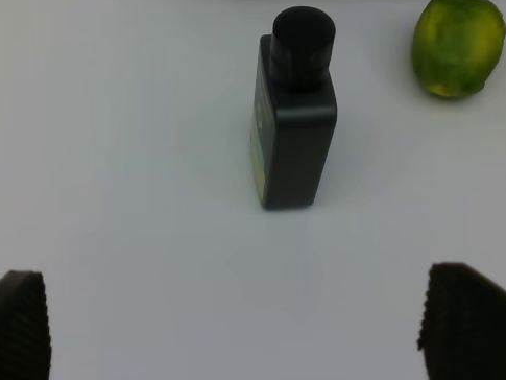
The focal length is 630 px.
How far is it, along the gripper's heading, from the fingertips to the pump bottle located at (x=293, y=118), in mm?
Around 208 mm
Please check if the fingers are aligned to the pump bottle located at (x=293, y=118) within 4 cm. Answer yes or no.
No
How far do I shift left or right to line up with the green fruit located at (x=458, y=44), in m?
Right 0.162 m
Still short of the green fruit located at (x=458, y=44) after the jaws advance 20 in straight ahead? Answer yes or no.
No
